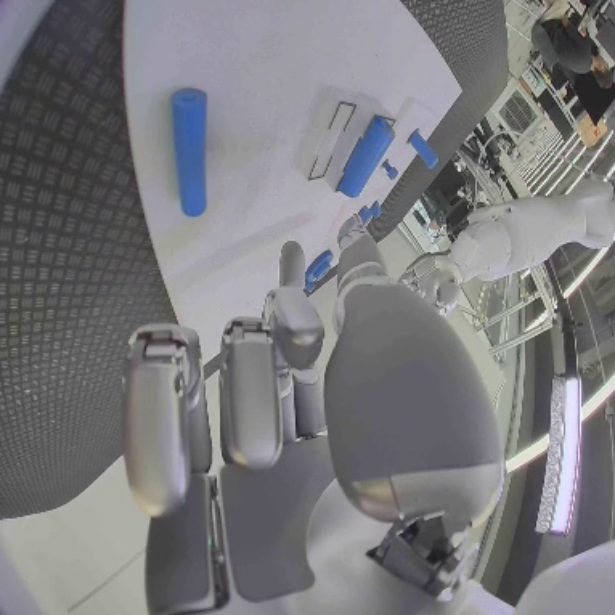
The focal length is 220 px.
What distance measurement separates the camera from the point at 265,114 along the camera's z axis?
10.3cm

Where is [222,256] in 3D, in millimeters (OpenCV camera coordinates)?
(-73, -35, 177)

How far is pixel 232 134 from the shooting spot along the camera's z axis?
0.324ft

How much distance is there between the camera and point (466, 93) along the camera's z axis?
0.235 m

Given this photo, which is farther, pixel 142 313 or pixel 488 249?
pixel 488 249

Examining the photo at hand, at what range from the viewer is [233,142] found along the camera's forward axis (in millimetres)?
104

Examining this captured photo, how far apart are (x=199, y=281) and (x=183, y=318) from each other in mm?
43

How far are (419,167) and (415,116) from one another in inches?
9.24

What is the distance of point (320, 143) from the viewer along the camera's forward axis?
138 mm

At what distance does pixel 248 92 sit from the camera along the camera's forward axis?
85mm

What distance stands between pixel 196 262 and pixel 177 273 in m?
0.017

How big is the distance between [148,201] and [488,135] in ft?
2.860

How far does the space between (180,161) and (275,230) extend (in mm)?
132

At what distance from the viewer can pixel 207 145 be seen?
9.4 centimetres

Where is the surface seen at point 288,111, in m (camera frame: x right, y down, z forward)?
(-0.014, -0.094, 0.110)

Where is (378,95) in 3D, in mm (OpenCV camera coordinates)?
(55, -143, 141)

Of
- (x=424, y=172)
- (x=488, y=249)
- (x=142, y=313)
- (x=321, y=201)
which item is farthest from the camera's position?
(x=424, y=172)

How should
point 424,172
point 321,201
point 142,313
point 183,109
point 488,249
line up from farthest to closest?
point 424,172, point 488,249, point 321,201, point 142,313, point 183,109

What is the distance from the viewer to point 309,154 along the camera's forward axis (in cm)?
14.8

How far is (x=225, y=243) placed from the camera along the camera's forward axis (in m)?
0.168

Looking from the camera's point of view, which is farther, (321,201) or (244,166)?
(321,201)

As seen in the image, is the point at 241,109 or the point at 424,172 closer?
the point at 241,109

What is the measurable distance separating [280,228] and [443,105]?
0.276m
